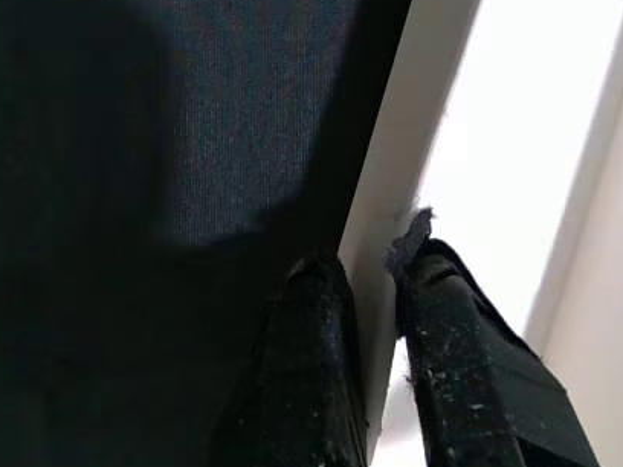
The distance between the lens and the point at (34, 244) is 121 millimetres.
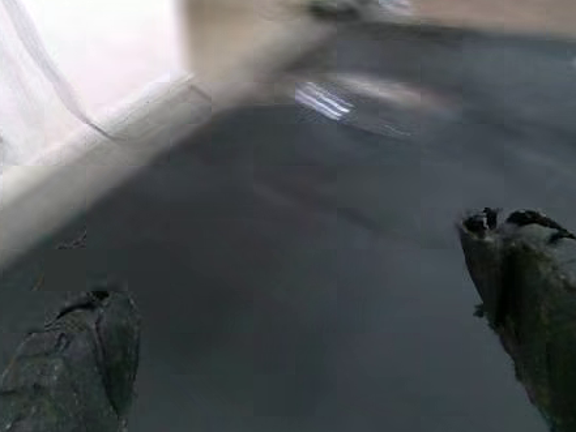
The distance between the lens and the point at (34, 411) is 63 millimetres.
